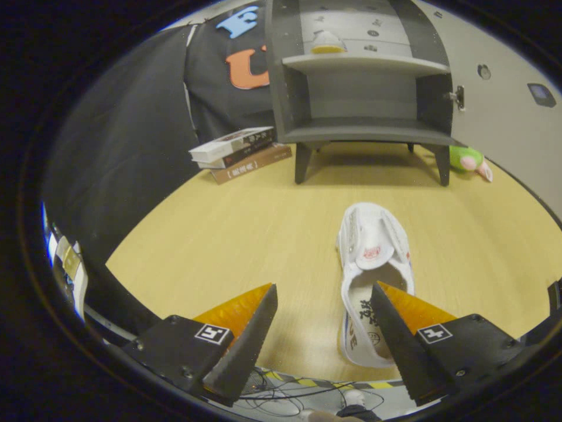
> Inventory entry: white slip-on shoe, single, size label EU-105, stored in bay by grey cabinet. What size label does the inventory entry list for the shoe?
EU-105
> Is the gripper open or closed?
Open
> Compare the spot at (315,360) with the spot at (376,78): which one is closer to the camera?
spot at (315,360)
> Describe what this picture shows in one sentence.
A two-jawed gripper reaches toward a white shoe on a light wooden surface, with a grey cabinet on legs and a stack of books behind it.
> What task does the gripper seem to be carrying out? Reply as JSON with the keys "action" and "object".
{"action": "pick up", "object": "white shoe"}
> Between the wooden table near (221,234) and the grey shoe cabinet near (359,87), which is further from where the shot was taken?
grey shoe cabinet
